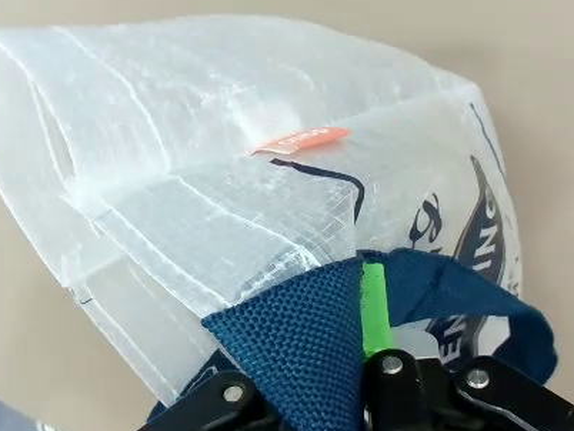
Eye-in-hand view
Operator: What is the distance between the camera and the point at (x=519, y=49)?
a. 309 millimeters
b. 498 millimeters
Robot: a. 309 millimeters
Operator: What's the z-distance of the point at (x=527, y=424) from the camera?
a. 56 millimeters
b. 129 millimeters
c. 85 millimeters
Robot: c. 85 millimeters
Operator: Tell me the depth offset from the point at (x=474, y=396) to the point at (x=517, y=23).
a. 70 millimeters
b. 373 millimeters
c. 122 millimeters
d. 213 millimeters
Robot: d. 213 millimeters
Operator: Checking: how far is the point at (x=326, y=374) from my camera right now?
a. 99 millimeters
b. 148 millimeters
Robot: a. 99 millimeters
Operator: How far from the camera would you say the point at (x=59, y=346) is?
a. 468 millimeters
b. 244 millimeters
Robot: a. 468 millimeters
Operator: Where along the depth axis is the point at (x=199, y=420), counting from the camera?
a. 95 millimeters
b. 174 millimeters
Robot: a. 95 millimeters
